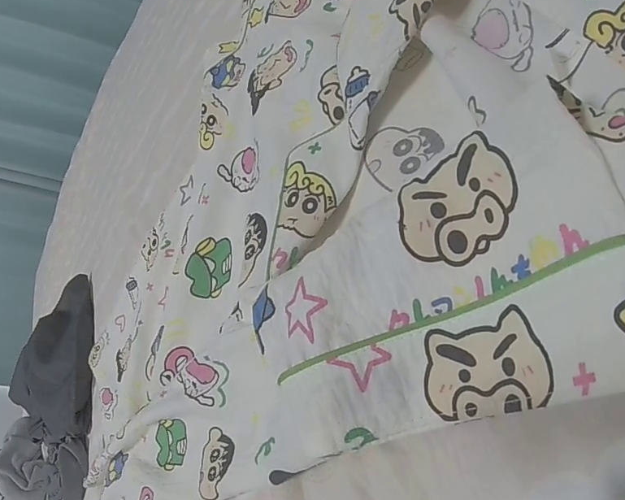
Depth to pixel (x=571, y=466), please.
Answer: It's roughly 118 mm from the lens.
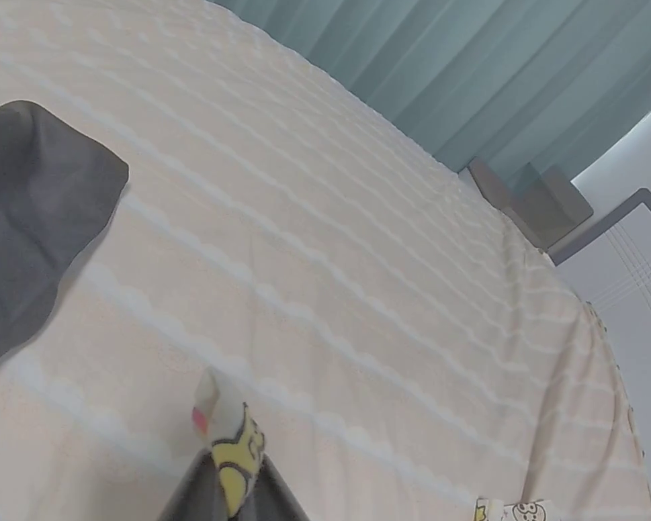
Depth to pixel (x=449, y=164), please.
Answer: It's roughly 1400 mm from the lens.
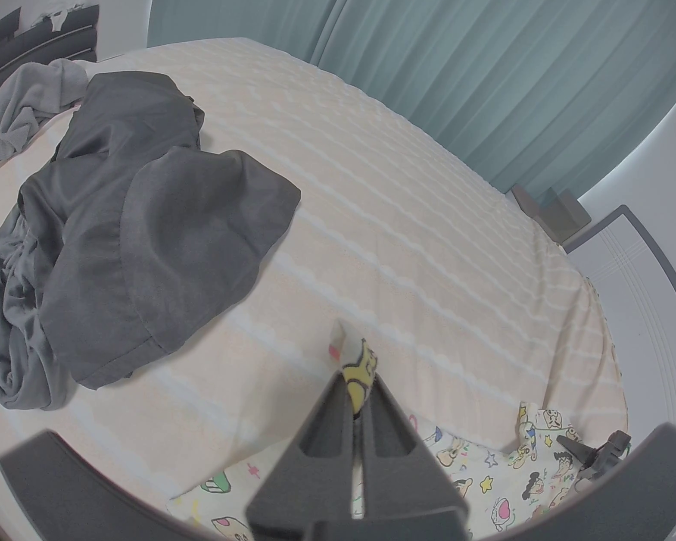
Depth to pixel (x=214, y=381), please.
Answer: It's roughly 161 mm from the lens.
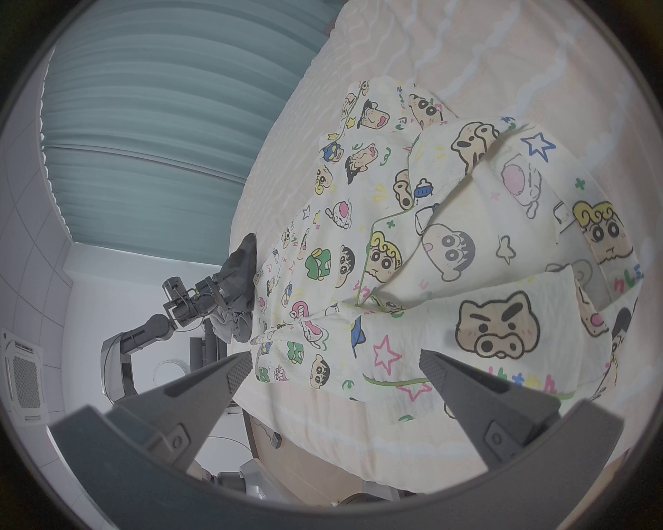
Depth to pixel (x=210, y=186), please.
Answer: It's roughly 1435 mm from the lens.
